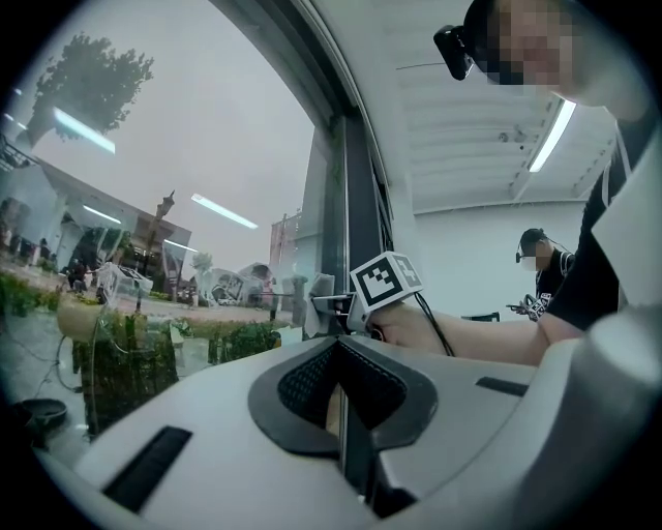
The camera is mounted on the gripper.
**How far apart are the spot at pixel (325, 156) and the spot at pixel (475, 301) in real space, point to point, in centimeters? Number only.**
254.3

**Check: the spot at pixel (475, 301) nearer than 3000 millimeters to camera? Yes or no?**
yes

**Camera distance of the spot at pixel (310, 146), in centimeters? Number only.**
69.0

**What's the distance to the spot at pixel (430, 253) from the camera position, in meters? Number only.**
2.121

